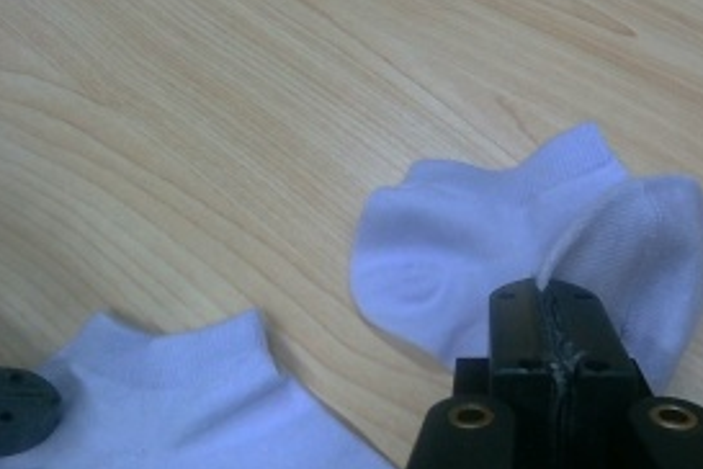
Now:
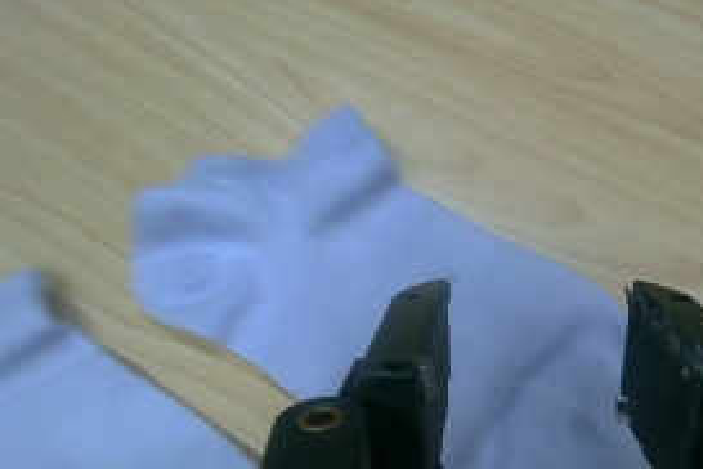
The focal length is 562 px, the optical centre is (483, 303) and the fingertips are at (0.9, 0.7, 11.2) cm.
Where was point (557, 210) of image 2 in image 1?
out of view
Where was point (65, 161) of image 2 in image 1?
[278, 189]
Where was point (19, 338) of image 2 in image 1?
[241, 386]
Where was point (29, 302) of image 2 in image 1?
[251, 346]
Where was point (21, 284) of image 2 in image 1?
[243, 324]
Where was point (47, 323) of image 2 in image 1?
[268, 371]
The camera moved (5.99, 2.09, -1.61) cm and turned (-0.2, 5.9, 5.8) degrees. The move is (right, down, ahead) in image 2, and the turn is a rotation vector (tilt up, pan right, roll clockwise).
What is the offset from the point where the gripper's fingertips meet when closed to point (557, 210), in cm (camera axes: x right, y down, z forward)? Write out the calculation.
Match in image 1: out of view, so can't triangulate
Depth by eye: about 20.1 cm
Right of the camera = (x - centre x) * depth / focal length = (557 - 483) * 20.1 / 562 = 2.6 cm
Down from the camera = (y - centre y) * depth / focal length = (210 - 303) * 20.1 / 562 = -3.3 cm
From the fingertips = (right, down, depth) - fingertips = (2.6, -3.3, 20.1) - (0.9, 0.7, 11.2) = (1.7, -4.0, 8.9) cm
Between the fingers? no
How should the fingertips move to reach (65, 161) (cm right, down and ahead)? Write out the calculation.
Match in image 1: (278, 189)
Lens distortion: small
Without the rotation = (278, 189) rotated by (0.2, -5.9, -5.8) degrees = (198, 207)
Shift in x = 198 - 65 = 133 px
Pixels from centre = 198 - 483 = -285 px
Depth = (focal length * move right - pixels from centre * move ahead) / shift = (562 * 5.99 - (-285) * (-1.61)) / 133 = (3366.38 - 458.85) / 133 = 2907.53 / 133 = 21.9 cm
Right of the camera: about -16.5 cm
Down from the camera: about -5.6 cm
From the fingertips = (right, down, depth) - fingertips = (-16.5, -5.6, 21.9) - (0.9, 0.7, 11.2) = (-17.4, -6.3, 10.7) cm
Between the fingers? no
